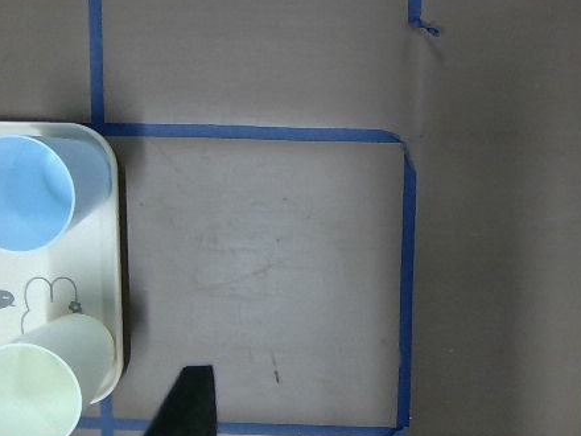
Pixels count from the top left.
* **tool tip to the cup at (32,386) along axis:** 291 millimetres.
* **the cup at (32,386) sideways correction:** 266 millimetres left.
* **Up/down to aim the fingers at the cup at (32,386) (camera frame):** Down.
